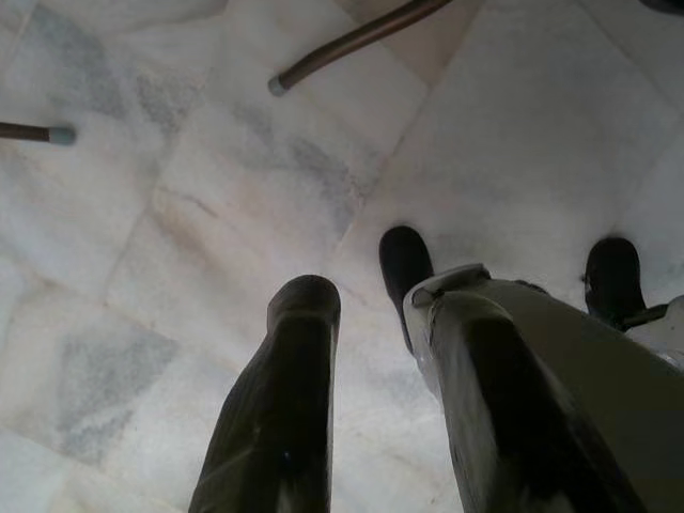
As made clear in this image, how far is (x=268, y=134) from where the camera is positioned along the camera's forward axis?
2.067ft

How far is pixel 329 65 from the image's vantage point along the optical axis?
61.4 cm

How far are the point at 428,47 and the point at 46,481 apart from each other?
88.1cm

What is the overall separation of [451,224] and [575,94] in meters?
0.248

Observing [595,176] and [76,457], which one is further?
[76,457]

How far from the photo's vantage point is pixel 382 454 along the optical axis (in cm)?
66.6

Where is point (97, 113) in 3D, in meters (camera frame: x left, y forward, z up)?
(0.367, 0.639, 0.206)

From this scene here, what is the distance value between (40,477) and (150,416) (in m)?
0.205

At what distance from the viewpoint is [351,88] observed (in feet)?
2.025

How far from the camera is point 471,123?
0.617 meters

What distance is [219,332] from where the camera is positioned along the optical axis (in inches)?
26.00

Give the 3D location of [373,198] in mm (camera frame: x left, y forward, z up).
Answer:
(-39, 633, 80)

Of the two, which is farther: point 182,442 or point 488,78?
point 182,442

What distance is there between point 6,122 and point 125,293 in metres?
0.305

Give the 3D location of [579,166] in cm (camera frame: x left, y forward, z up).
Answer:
(-33.1, 61.6, 12.4)

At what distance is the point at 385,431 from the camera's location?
2.173ft

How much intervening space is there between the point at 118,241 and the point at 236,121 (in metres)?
0.254

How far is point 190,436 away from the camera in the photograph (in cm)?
67.9

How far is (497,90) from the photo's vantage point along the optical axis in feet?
2.003

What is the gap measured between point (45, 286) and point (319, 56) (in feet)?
1.757
